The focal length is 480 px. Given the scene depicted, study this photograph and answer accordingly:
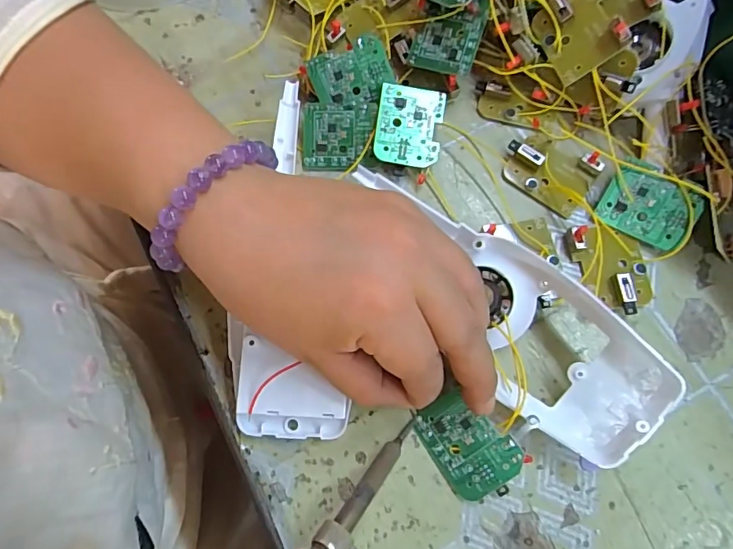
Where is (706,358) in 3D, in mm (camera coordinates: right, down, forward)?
(158, 39, 224)

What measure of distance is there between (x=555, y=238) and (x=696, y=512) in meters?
0.133

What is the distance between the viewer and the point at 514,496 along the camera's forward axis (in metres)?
0.207

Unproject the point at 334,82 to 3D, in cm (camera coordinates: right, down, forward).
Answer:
(-1.7, -10.3, 25.7)

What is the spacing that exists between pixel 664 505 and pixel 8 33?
33.1 cm

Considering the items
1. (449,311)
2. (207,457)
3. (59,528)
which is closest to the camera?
(449,311)

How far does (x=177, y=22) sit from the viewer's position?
0.284 metres

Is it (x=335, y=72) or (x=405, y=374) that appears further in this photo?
(x=335, y=72)

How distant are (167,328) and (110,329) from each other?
0.048 meters

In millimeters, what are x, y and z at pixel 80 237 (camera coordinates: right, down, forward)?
(-222, -29, 371)

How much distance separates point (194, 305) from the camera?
236 millimetres

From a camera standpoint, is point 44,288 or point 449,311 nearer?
point 449,311

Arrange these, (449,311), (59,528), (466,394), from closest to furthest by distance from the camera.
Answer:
(449,311) → (466,394) → (59,528)

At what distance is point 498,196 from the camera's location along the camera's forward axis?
251mm

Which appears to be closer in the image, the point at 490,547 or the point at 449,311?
the point at 449,311

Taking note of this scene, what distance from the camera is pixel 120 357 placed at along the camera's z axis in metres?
0.310

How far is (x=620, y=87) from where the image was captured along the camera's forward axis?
236mm

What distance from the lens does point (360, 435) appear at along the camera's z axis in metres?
0.216

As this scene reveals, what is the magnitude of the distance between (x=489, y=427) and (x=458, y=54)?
0.605ft

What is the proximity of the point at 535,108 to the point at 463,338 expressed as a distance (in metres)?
0.152

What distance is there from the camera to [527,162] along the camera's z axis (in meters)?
0.250

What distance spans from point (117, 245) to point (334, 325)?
285 millimetres

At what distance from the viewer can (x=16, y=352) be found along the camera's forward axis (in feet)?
0.705
